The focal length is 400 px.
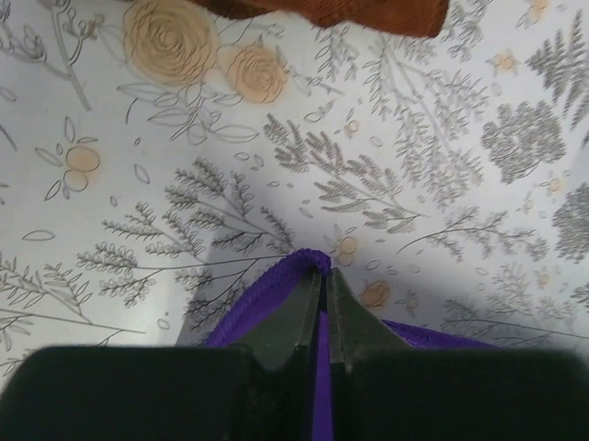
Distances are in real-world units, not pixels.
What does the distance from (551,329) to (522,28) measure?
8.93 inches

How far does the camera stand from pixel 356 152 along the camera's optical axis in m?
0.218

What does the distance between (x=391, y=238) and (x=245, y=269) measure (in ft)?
0.292

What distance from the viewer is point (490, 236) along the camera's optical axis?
25.9cm

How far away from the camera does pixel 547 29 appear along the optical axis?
238 millimetres

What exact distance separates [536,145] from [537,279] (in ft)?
0.332

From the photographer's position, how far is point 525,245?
0.270 m

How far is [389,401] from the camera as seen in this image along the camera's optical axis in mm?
31

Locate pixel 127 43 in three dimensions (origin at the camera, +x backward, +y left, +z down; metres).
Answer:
(-0.178, 0.072, -0.077)

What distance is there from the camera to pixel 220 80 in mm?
191

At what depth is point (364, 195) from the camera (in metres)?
0.225

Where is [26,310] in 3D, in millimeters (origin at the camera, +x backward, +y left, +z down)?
(-188, 120, 41)

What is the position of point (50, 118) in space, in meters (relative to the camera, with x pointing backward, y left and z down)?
(-0.175, 0.102, -0.043)

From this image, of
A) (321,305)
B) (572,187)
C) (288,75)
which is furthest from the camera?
(572,187)

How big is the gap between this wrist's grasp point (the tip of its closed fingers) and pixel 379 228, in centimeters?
9.4

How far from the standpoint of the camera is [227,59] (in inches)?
7.49

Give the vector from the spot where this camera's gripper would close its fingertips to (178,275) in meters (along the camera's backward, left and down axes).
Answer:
(-0.055, 0.069, 0.006)

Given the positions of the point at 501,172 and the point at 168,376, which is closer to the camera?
the point at 168,376

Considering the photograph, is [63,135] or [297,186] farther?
[297,186]

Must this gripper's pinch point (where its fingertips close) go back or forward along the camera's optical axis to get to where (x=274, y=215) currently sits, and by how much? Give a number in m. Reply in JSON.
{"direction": "forward", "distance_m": 0.063}

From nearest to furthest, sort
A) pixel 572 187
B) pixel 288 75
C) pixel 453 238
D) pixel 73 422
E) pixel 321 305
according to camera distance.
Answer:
pixel 73 422
pixel 321 305
pixel 288 75
pixel 453 238
pixel 572 187

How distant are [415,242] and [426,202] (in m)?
0.026

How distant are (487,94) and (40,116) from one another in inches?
9.26

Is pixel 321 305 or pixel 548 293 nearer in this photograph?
pixel 321 305

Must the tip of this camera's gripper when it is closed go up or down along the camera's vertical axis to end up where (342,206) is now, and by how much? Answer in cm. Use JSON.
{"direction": "up", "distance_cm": 2.9}

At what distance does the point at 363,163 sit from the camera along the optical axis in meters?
0.221

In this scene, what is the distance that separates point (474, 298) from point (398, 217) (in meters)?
0.091
